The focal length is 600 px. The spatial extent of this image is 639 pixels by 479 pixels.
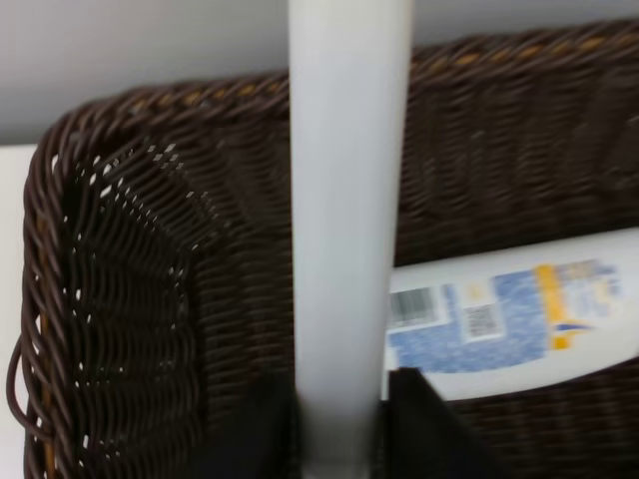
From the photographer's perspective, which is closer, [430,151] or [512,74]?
[512,74]

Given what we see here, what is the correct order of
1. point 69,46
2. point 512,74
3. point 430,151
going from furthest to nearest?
point 69,46 > point 430,151 > point 512,74

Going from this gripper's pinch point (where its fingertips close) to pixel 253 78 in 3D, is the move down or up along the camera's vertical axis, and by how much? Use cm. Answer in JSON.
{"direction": "up", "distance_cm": 9.3}

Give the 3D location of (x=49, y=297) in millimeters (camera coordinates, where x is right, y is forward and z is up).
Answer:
(-95, 210, -19)

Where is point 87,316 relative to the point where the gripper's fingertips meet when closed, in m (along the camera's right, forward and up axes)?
(-0.091, 0.102, 0.003)

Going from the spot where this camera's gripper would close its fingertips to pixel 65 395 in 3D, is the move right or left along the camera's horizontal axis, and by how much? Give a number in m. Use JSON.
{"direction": "left", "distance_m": 0.090}

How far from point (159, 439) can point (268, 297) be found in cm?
8.2

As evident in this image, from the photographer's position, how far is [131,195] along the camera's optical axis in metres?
0.254

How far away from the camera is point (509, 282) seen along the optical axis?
0.257 meters

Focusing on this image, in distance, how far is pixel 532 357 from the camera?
0.255m

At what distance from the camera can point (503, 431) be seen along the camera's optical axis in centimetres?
27.5

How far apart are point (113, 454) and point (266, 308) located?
0.330 ft

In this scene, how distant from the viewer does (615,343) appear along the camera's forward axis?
0.257m

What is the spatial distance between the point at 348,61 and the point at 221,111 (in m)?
0.167

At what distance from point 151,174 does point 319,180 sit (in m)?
0.187

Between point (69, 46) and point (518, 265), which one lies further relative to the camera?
point (69, 46)

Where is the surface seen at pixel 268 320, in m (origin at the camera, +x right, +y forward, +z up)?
(-0.028, 0.296, -0.038)

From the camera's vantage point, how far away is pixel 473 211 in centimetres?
30.1

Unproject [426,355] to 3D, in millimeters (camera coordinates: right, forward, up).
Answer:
(42, 253, -47)

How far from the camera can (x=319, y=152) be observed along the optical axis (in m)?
0.081

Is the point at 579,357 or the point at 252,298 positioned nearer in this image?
the point at 579,357

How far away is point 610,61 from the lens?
0.226 metres

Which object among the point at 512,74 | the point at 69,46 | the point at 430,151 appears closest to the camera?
the point at 512,74

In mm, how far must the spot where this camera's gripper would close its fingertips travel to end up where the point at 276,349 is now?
173

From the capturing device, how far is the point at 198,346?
29.5 cm

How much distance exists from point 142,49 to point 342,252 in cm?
27.1
